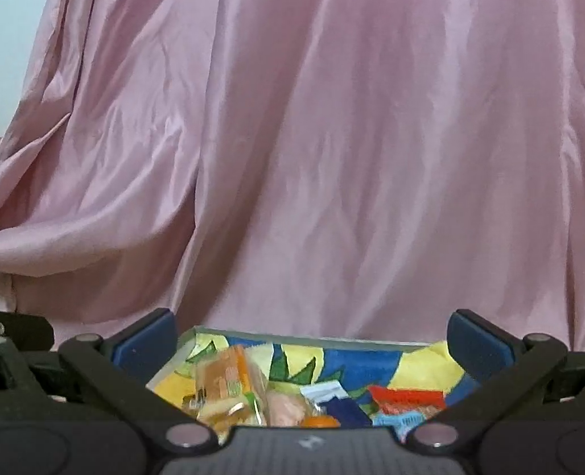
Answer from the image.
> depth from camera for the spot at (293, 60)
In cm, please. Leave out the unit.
57.9
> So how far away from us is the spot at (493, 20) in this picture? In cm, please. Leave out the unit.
45.5
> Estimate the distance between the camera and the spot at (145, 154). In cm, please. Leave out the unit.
53.3
